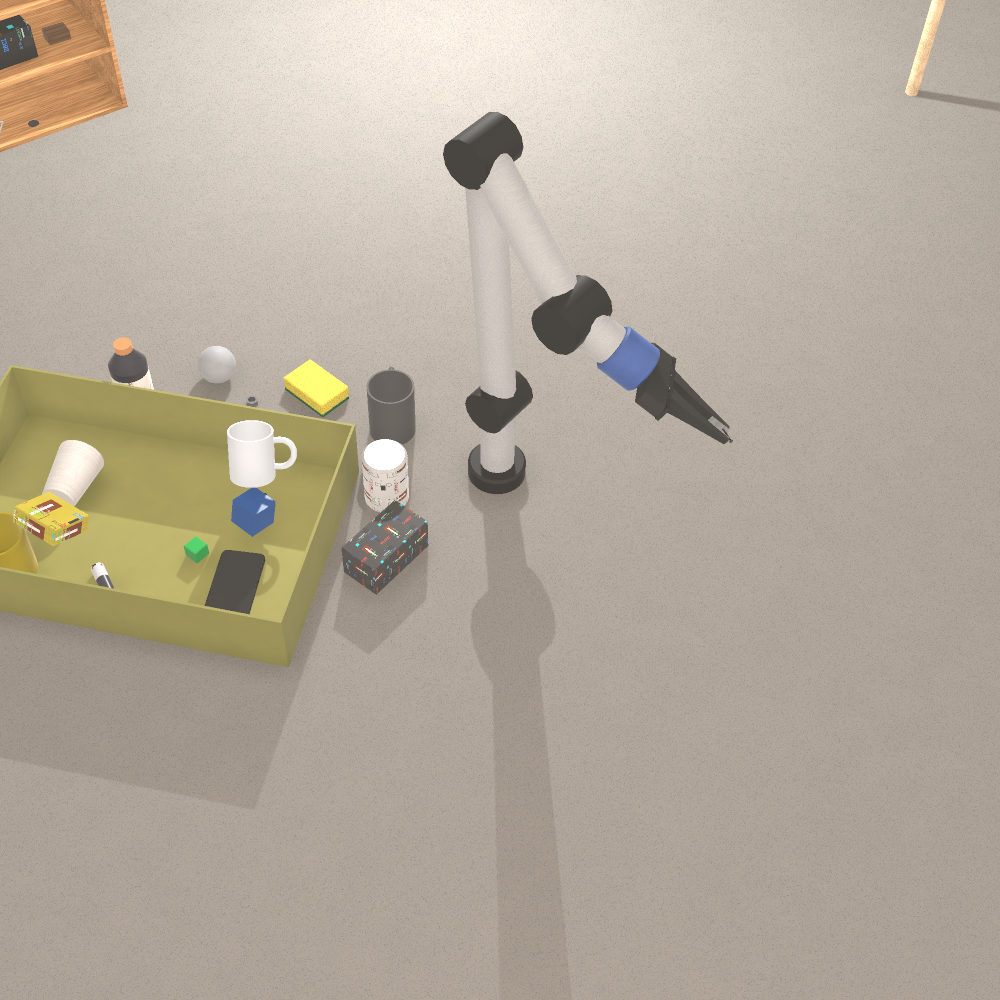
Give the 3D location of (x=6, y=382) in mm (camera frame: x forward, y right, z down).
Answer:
(2305, -827, -197)

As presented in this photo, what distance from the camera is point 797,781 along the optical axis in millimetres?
1996

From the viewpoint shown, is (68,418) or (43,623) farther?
(68,418)

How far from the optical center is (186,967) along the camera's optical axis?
180.3cm

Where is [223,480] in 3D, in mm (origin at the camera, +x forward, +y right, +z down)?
(2322, -467, -33)

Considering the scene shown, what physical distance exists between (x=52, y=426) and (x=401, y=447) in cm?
63.7

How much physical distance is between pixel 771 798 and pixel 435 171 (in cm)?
151.7

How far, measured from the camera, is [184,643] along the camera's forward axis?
2.11 m

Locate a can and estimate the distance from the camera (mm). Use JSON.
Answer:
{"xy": [385, 474], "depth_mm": 2207}

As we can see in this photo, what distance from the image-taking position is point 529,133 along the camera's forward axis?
9.698 feet

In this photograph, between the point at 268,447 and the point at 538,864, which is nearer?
the point at 538,864

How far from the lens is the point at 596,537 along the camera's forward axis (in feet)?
7.44

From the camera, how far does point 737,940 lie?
184.4 centimetres

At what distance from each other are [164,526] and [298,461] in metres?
0.25

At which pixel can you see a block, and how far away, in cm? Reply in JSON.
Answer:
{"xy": [196, 549], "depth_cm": 219.6}

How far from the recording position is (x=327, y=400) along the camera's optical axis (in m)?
2.40

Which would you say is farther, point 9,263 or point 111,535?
point 9,263

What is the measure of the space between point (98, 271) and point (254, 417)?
1.956 ft

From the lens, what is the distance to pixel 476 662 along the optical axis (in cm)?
211.0
